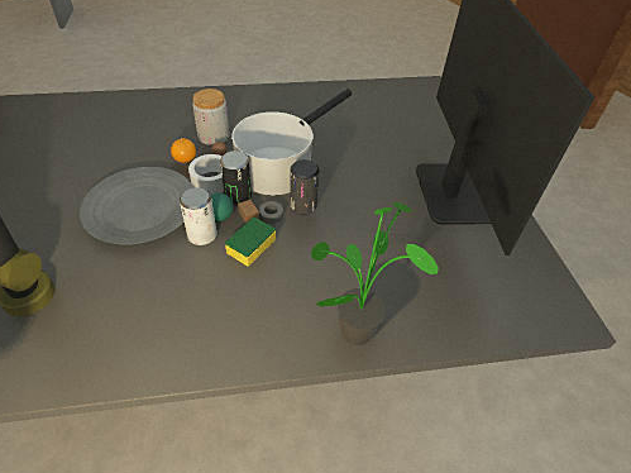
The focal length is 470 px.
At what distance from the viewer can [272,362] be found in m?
0.867

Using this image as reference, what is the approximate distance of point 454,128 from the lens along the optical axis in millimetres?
1181

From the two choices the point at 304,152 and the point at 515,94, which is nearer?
the point at 515,94

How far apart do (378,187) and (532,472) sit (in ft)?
3.258

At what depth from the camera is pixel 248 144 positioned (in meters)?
1.243

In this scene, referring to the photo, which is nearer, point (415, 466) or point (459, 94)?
point (459, 94)

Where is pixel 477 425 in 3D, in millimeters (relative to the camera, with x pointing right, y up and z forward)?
(515, -602, 1522)

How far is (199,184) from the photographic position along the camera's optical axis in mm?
1131

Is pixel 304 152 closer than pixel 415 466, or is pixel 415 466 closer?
pixel 304 152

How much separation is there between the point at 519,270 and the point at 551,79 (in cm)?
44.1

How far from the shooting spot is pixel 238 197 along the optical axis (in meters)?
1.111

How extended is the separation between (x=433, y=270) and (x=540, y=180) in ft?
0.880

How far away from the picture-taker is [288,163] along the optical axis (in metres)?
1.099

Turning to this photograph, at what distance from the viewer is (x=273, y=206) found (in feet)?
3.667

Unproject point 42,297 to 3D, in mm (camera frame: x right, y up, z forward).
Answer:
(-533, -119, 902)

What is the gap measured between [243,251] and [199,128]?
0.447m

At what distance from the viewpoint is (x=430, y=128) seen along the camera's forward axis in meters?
1.388

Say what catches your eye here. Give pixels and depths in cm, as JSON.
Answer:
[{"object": "plate", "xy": [134, 205], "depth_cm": 111.3}, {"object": "jar", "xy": [210, 116], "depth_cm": 121.2}, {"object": "can", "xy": [199, 215], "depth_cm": 97.1}]
